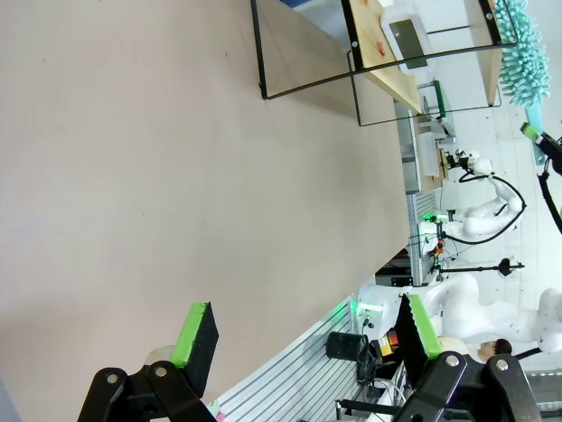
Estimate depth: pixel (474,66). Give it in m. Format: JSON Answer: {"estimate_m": 2.620}
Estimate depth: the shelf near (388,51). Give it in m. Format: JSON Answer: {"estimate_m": 0.483}
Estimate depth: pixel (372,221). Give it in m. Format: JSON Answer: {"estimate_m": 0.824}
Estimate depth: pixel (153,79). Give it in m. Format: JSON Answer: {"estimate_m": 0.311}
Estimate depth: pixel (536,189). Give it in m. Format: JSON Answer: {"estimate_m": 2.559}
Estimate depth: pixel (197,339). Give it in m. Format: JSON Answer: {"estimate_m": 0.114}
